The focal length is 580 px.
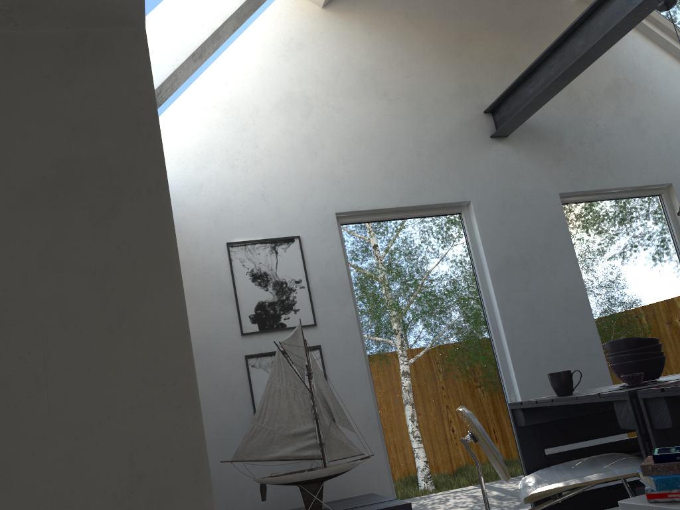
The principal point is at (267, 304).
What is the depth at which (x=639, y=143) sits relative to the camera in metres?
4.35

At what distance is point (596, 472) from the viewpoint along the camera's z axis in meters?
2.37

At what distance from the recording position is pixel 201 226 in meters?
3.57

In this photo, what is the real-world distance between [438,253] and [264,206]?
1233 mm

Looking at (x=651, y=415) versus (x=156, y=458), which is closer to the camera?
(x=156, y=458)

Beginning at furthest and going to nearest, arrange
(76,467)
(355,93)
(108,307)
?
(355,93)
(108,307)
(76,467)

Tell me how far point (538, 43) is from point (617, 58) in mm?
676

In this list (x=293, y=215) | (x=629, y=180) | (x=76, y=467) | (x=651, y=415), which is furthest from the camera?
(x=629, y=180)

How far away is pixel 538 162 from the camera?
4139 mm

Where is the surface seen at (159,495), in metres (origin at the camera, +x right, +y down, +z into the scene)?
(-0.28, 0.49, 1.50)

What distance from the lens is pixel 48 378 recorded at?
1.51 metres

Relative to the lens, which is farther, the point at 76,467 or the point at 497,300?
the point at 497,300

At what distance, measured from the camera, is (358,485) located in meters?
3.39

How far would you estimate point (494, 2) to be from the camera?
439 cm

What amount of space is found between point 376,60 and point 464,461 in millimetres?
2767

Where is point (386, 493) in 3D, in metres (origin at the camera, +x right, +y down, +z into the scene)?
(0.68, 1.11, 3.41)

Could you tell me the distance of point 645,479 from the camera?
1744mm

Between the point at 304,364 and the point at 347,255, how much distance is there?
106cm

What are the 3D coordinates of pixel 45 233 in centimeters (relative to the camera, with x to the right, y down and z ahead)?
(-61, -19, 159)

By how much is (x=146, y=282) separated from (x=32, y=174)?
437 millimetres

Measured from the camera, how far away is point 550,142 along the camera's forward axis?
13.8 feet

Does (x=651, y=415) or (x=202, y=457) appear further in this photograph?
(x=651, y=415)

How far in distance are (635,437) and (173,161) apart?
117 inches
